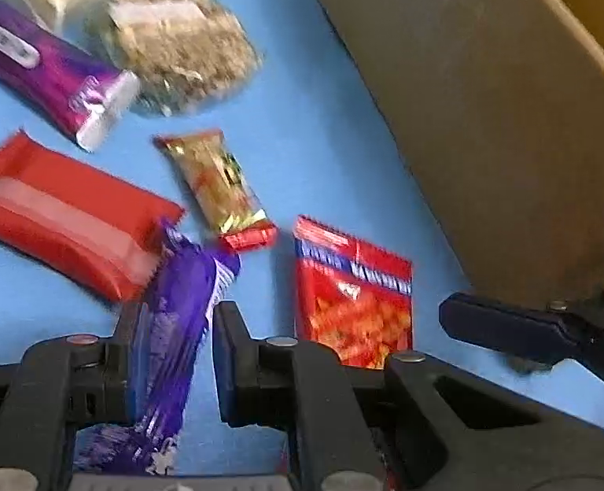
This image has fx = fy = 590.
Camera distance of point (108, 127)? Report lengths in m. 0.247 m
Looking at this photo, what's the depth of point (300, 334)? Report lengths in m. 0.230 m
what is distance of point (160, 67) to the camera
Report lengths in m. 0.259 m
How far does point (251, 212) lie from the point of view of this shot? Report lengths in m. 0.248 m
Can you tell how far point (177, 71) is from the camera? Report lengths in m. 0.262 m
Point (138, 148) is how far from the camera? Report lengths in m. 0.256 m
